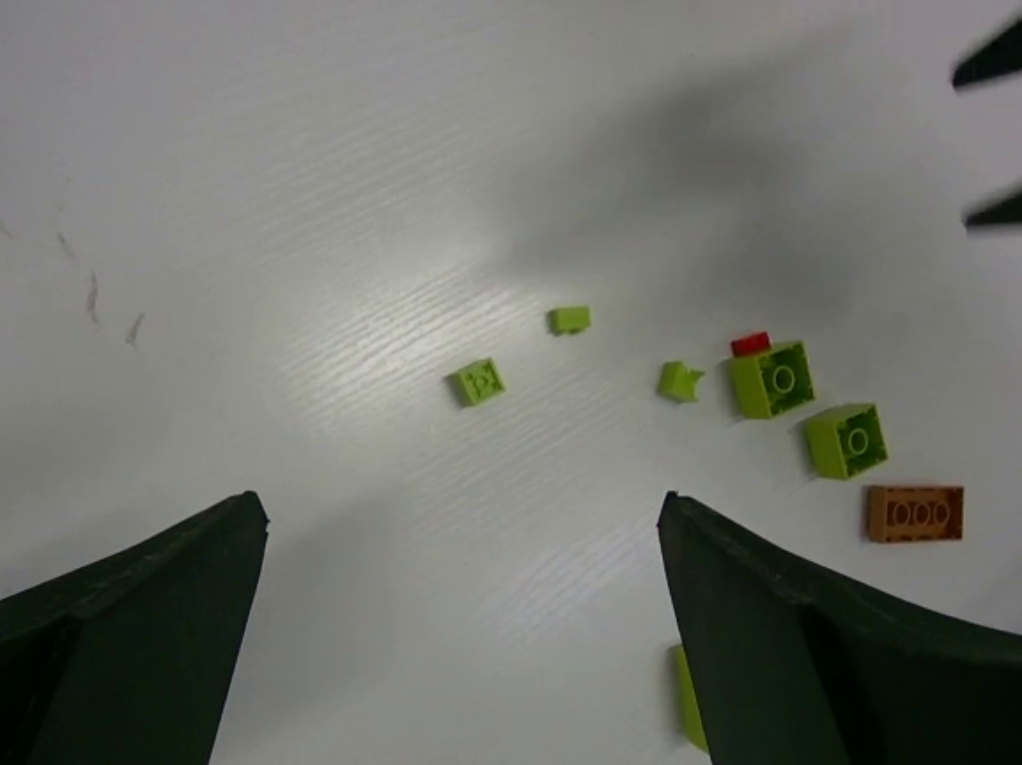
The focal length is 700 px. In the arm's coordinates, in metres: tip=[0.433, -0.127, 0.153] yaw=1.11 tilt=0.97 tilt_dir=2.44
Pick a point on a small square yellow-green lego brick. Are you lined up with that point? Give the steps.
Small square yellow-green lego brick: at (477, 381)
Spot straight below the gripper: (356, 489)
Offset right in the picture ≈ 0.048 m
Offset up in the picture ≈ 0.044 m
Picture right, in the arm's axes = (cos(yaw), sin(yaw)) = (cos(1.11), sin(1.11)) = (0.445, 0.896)
Picture up, in the arm's axes = (-sin(yaw), cos(yaw)) = (-0.896, 0.445)
Move = offset right × picture right + offset up × picture up = 0.048 × (0.445, 0.896) + 0.044 × (-0.896, 0.445) = (-0.018, 0.063) m
Goal = tip + move = (0.433, -0.127) + (-0.018, 0.063) = (0.415, -0.064) m
Distance to move = √((-0.018)² + 0.063²) = 0.066 m
Lined up (within 0.02 m)? 0.066 ≥ 0.02, so no
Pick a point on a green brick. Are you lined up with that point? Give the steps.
Green brick: at (843, 434)
Spot straight below the gripper: (356, 489)
Offset right in the picture ≈ 0.248 m
Offset up in the picture ≈ 0.024 m
Picture right, in the arm's axes = (cos(yaw), sin(yaw)) = (cos(1.11), sin(1.11)) = (0.445, 0.896)
Picture up, in the arm's axes = (-sin(yaw), cos(yaw)) = (-0.896, 0.445)
Move = offset right × picture right + offset up × picture up = 0.248 × (0.445, 0.896) + 0.024 × (-0.896, 0.445) = (0.089, 0.233) m
Goal = tip + move = (0.433, -0.127) + (0.089, 0.233) = (0.522, 0.106) m
Distance to move = √(0.089² + 0.233²) = 0.249 m
Lined up (within 0.02 m)? 0.249 ≥ 0.02, so no
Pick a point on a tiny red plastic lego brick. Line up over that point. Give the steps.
Tiny red plastic lego brick: at (753, 344)
Spot straight below the gripper: (356, 489)
Offset right in the picture ≈ 0.198 m
Offset up in the picture ≈ 0.069 m
Picture right, in the arm's axes = (cos(yaw), sin(yaw)) = (cos(1.11), sin(1.11)) = (0.445, 0.896)
Picture up, in the arm's axes = (-sin(yaw), cos(yaw)) = (-0.896, 0.445)
Move = offset right × picture right + offset up × picture up = 0.198 × (0.445, 0.896) + 0.069 × (-0.896, 0.445) = (0.026, 0.208) m
Goal = tip + move = (0.433, -0.127) + (0.026, 0.208) = (0.459, 0.081) m
Distance to move = √(0.026² + 0.208²) = 0.210 m
Lined up before moving (within 0.02 m)? 0.210 ≥ 0.02, so no
